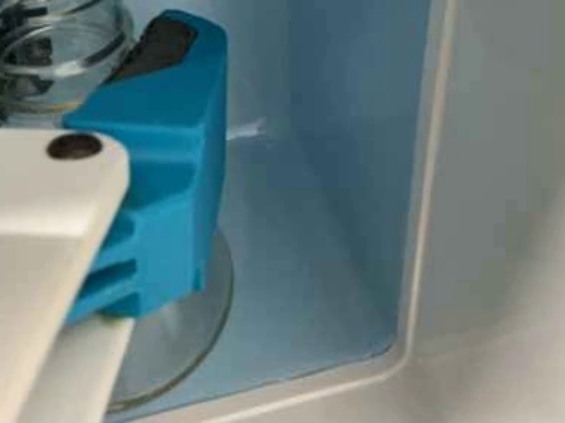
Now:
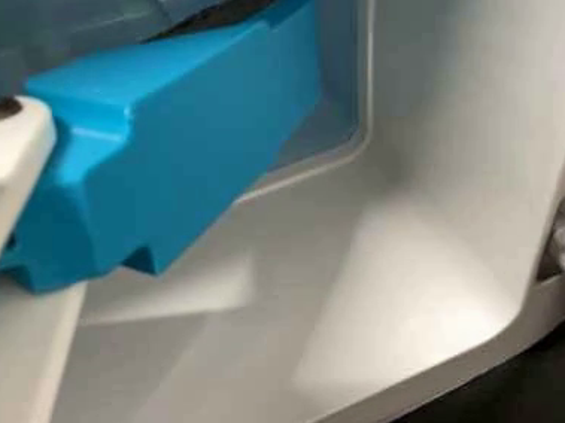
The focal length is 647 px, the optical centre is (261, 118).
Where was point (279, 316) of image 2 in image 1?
out of view
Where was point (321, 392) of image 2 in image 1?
out of view
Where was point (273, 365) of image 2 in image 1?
out of view
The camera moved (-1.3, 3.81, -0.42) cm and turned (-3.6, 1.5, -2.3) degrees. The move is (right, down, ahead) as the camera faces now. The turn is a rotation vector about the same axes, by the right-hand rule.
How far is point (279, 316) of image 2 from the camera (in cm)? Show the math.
In image 1: out of view, so can't triangulate
Estimated depth ≈ 19.0 cm
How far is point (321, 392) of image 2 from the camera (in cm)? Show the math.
In image 1: out of view, so can't triangulate
Estimated depth ≈ 17.5 cm
